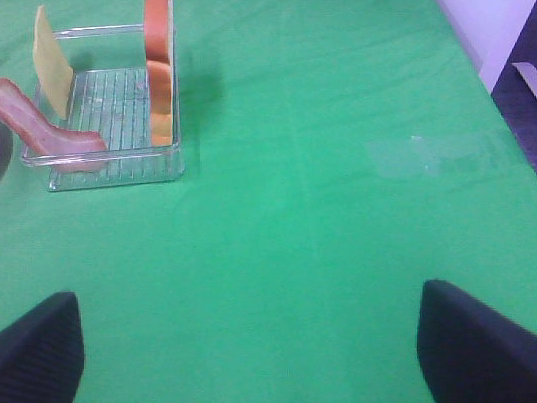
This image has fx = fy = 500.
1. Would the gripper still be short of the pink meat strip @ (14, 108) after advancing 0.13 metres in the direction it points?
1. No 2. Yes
2. Yes
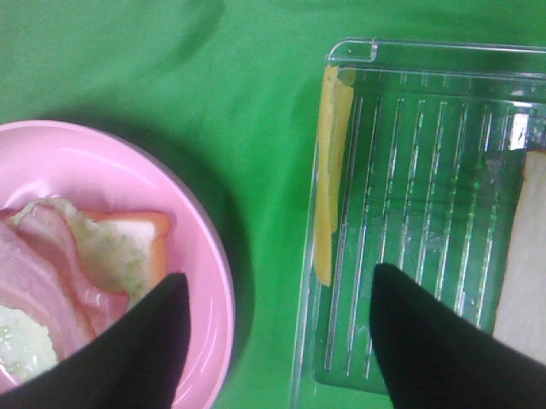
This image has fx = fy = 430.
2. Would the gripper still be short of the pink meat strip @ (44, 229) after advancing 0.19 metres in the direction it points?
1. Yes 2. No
2. No
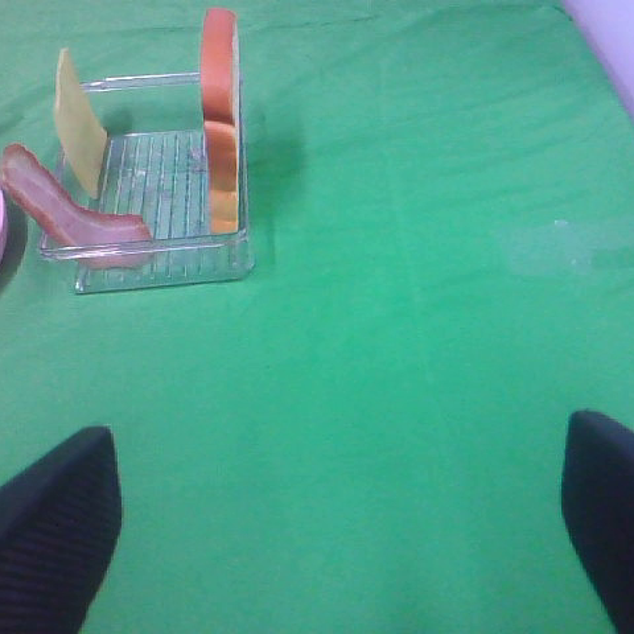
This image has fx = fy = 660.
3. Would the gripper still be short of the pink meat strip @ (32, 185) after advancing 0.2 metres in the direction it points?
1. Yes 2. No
1. Yes
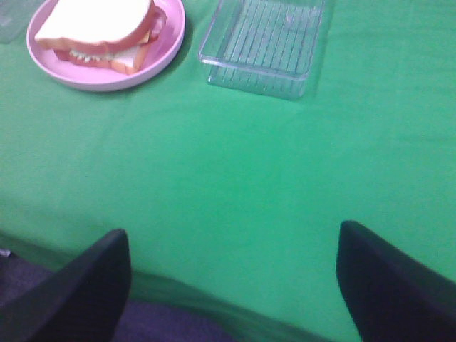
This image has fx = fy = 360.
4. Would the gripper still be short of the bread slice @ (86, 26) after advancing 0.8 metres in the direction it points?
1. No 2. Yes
1. No
